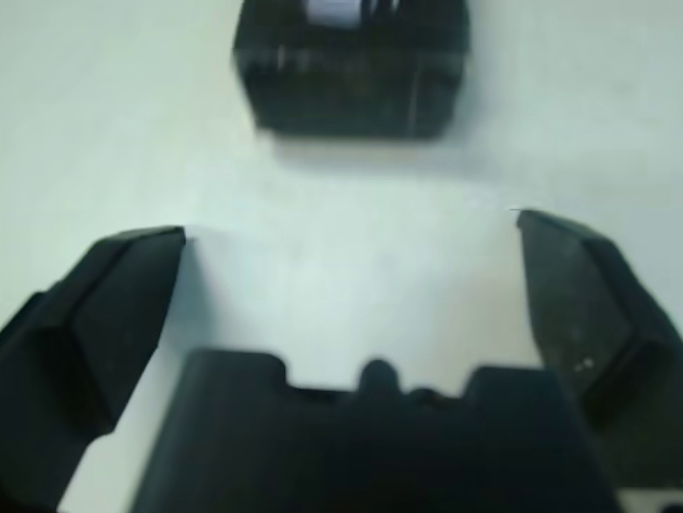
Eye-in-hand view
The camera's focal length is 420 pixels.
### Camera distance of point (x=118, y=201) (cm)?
11.6 centimeters

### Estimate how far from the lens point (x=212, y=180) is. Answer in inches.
4.7 inches

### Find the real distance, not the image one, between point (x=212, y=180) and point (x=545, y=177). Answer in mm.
91 millimeters

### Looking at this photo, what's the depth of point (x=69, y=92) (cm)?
12.9 centimeters

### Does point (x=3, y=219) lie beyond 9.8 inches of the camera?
nope

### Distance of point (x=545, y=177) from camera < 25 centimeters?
yep

